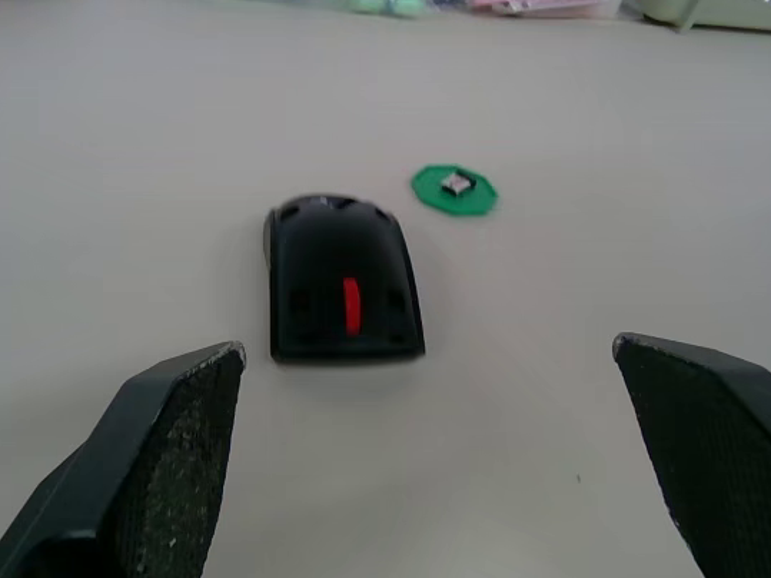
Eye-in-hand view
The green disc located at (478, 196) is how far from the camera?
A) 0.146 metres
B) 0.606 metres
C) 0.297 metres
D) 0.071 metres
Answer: C)
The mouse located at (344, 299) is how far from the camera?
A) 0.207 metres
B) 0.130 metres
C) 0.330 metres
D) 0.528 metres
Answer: A)
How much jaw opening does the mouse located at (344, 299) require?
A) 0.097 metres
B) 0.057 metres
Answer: B)
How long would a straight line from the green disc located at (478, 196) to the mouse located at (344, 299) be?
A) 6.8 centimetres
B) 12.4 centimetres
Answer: B)
